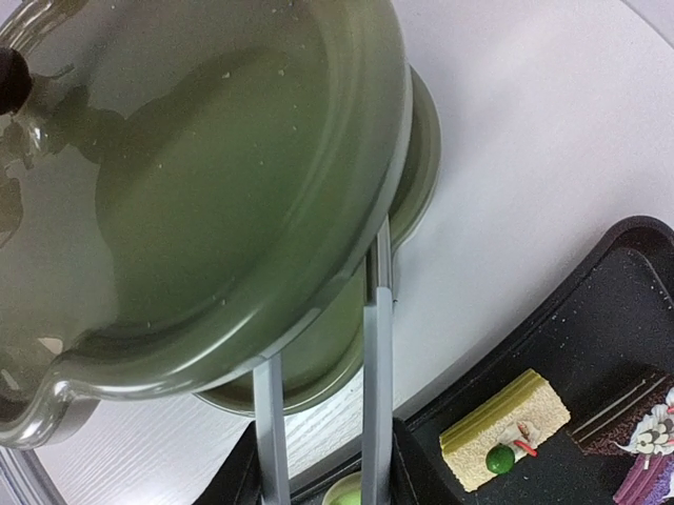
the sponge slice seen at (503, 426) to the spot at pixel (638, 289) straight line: 0.123 meters
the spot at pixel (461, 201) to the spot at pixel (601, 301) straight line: 0.106 meters
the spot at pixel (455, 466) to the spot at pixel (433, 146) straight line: 0.168 meters
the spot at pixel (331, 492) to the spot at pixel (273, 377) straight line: 0.145 meters
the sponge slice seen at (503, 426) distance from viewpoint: 0.146 meters
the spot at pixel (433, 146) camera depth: 0.187 meters
